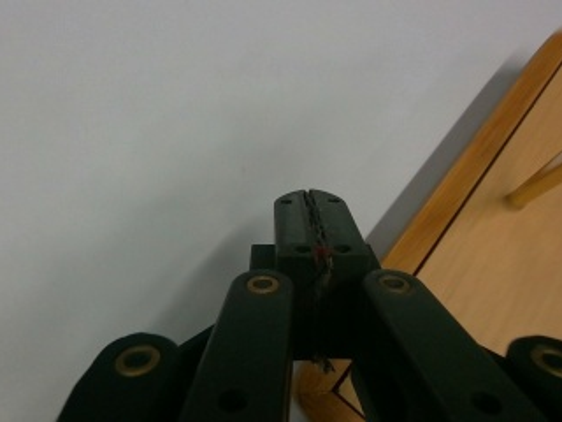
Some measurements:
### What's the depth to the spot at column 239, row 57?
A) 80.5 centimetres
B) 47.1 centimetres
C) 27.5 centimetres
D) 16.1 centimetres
D) 16.1 centimetres

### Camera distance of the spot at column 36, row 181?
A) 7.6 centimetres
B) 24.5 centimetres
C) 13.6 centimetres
C) 13.6 centimetres

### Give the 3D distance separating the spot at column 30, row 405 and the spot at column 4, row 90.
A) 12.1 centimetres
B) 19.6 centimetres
A) 12.1 centimetres

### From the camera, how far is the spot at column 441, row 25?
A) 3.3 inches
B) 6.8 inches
B) 6.8 inches

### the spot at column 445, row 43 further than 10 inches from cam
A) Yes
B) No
B) No

